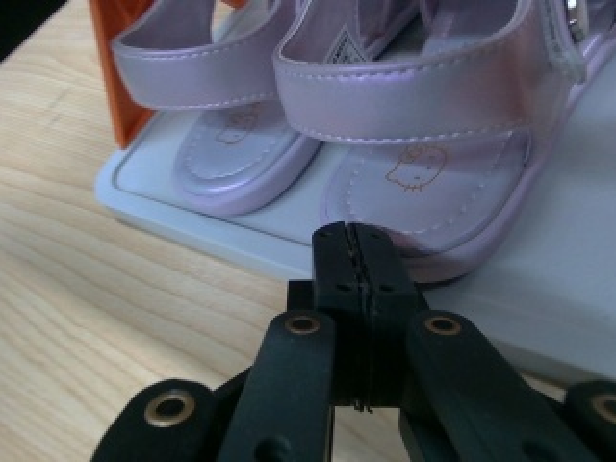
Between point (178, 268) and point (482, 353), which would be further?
point (178, 268)

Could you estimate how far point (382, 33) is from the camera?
16.2cm

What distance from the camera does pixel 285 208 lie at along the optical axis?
145mm

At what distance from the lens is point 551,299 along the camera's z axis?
99 mm

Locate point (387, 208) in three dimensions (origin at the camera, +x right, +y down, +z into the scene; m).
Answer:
(0.021, -0.006, 0.109)

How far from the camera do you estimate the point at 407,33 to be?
0.17 meters

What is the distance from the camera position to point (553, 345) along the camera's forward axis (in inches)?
3.59

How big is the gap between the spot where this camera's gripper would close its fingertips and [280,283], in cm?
3.5

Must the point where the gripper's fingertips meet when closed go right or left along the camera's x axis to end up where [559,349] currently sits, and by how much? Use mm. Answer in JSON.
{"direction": "right", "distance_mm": 45}

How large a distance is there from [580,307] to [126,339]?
0.465 ft

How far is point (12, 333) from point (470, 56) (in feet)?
0.65

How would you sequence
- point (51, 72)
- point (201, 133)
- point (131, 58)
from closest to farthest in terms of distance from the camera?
point (131, 58) < point (201, 133) < point (51, 72)

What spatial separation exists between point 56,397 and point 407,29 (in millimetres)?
194

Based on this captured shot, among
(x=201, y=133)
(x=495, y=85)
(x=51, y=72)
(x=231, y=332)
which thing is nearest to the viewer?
(x=495, y=85)

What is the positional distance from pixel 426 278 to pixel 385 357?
0.03m

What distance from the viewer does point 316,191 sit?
0.14m

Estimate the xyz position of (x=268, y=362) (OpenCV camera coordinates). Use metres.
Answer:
(-0.006, 0.019, 0.062)

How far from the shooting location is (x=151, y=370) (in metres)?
0.14

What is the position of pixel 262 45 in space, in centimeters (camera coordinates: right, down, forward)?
(-1.2, -5.0, 11.2)

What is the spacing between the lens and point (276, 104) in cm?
15.2

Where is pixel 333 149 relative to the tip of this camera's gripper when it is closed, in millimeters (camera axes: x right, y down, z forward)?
(-1, -36, 40)

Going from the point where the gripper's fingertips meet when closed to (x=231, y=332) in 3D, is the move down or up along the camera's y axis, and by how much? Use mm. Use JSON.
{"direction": "down", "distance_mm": 26}

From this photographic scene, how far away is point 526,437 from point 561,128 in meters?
0.10

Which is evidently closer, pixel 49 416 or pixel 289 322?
pixel 289 322

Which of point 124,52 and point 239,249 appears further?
point 239,249

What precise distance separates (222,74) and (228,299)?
73 mm

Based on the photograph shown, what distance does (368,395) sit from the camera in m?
0.08
